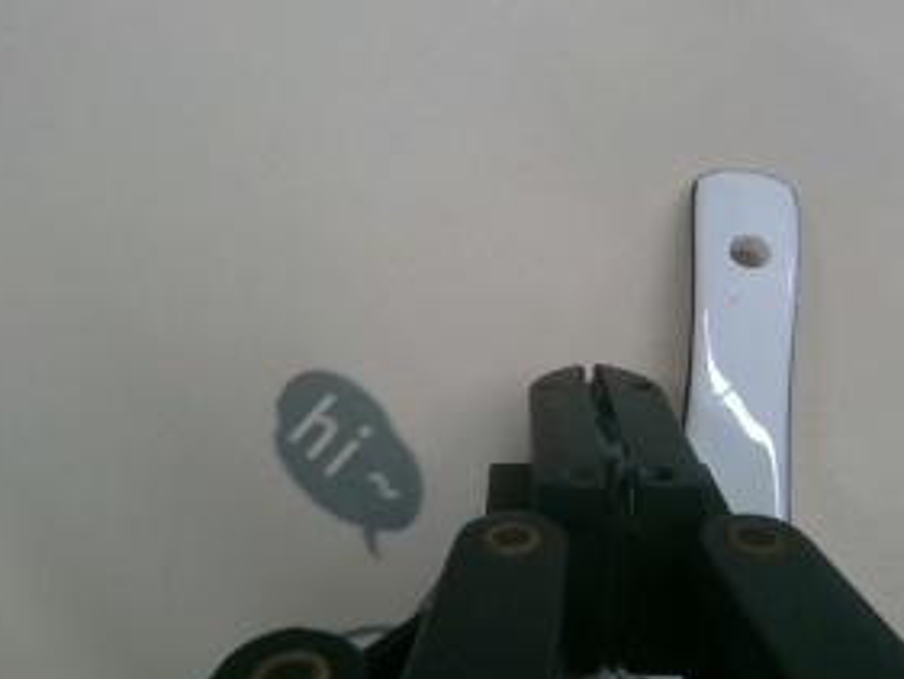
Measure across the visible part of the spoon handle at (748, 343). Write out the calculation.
True span ≈ 1.7 cm
Endpoints: (691, 342), (794, 345)
Span in the image = √((794 − 691)² + (345 − 342)²) = 103 px
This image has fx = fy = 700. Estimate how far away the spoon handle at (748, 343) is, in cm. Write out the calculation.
Depth = focal length × true span ÷ span in the image = 700 × 1.7 ÷ 103 = 11.6 cm
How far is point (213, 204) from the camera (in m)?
0.133
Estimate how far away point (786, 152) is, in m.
0.127
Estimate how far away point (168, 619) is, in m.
0.113
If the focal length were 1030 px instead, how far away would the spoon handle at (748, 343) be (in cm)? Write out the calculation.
Depth = focal length × true span ÷ span in the image = 1030 × 1.7 ÷ 103 = 17.0 cm
